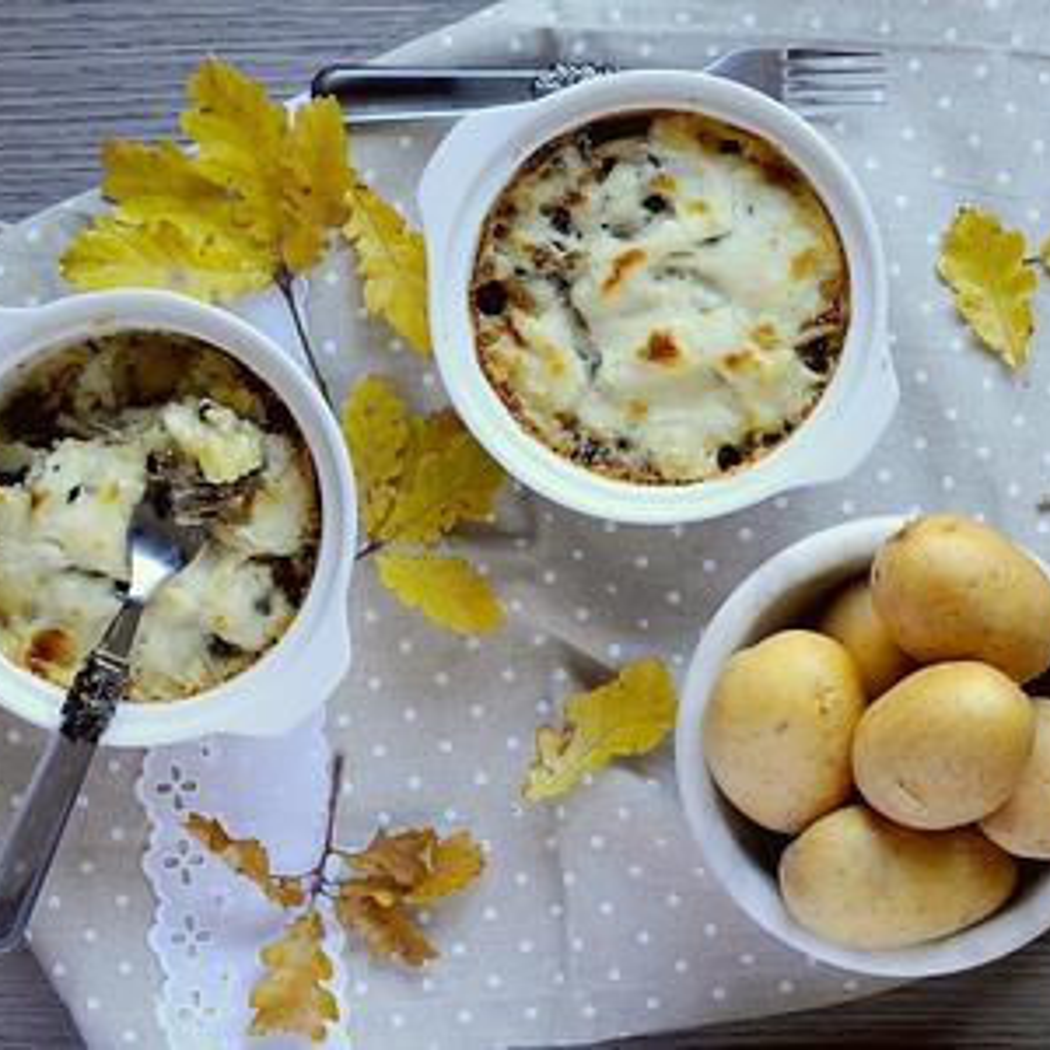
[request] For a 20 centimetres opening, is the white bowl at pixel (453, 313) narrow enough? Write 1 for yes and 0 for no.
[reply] 1
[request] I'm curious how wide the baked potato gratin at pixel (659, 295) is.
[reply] 12.7 centimetres
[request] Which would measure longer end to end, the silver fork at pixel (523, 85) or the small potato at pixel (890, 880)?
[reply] the silver fork
